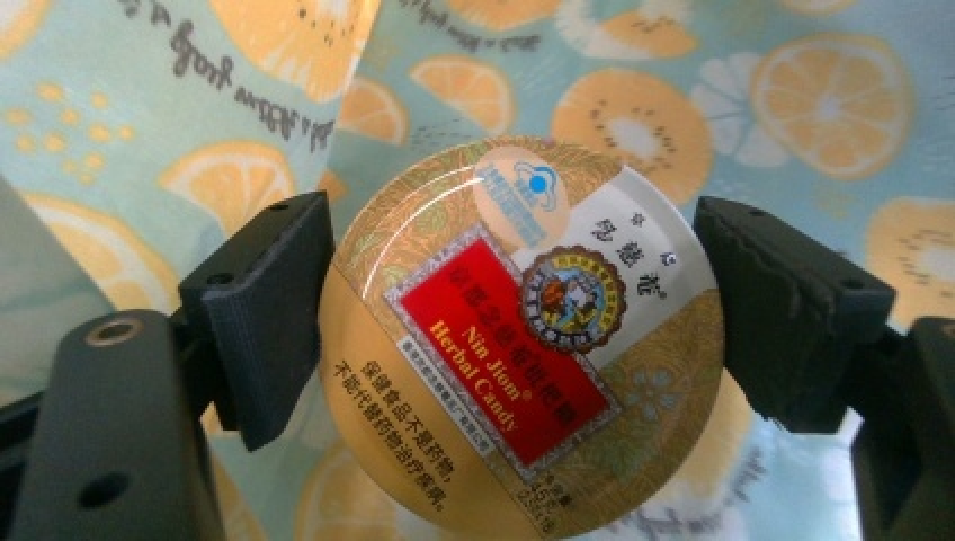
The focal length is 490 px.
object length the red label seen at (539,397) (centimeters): 3
